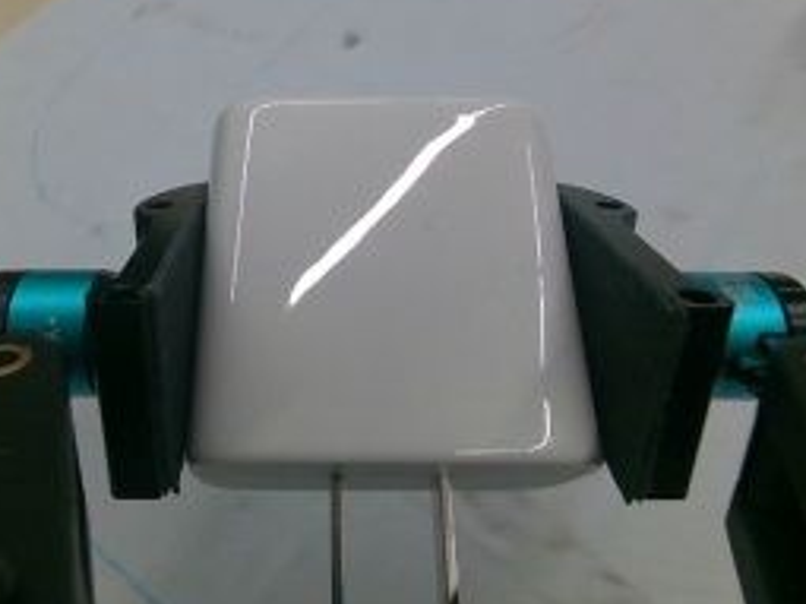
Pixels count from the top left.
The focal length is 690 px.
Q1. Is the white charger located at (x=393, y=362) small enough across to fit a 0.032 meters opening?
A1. No.

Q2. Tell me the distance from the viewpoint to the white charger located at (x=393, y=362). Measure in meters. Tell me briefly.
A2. I'd say 0.088 meters.

